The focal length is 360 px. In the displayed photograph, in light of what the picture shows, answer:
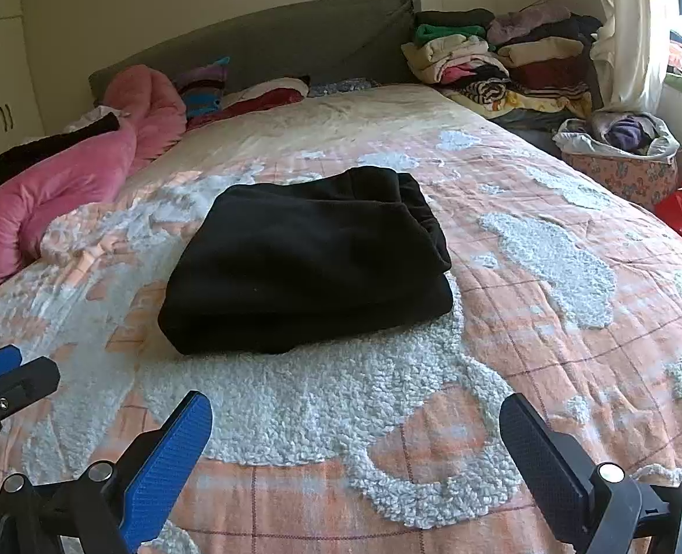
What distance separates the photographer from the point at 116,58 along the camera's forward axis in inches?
69.46

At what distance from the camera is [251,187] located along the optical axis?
391mm

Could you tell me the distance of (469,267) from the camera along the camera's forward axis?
0.270 metres

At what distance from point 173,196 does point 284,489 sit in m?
0.570

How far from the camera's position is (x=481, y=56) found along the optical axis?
132.0cm

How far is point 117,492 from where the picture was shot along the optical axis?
0.187ft

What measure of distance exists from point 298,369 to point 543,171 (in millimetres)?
452

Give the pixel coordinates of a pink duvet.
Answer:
[38,217]

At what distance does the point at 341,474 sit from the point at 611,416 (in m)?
0.155

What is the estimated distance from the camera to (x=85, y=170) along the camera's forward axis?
2.198ft

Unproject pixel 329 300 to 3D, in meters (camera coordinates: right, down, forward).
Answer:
(-0.007, 0.014, 0.215)

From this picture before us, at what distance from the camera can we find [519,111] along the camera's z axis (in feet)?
4.455

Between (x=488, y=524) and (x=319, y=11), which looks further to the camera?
(x=319, y=11)

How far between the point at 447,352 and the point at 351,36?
206.8 cm

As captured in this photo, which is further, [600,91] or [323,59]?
[323,59]

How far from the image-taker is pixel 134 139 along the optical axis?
0.907 metres

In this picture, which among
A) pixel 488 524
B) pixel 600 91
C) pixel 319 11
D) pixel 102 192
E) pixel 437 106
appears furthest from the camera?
pixel 319 11

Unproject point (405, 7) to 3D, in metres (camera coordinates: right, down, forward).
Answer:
(0.355, -1.583, 1.629)
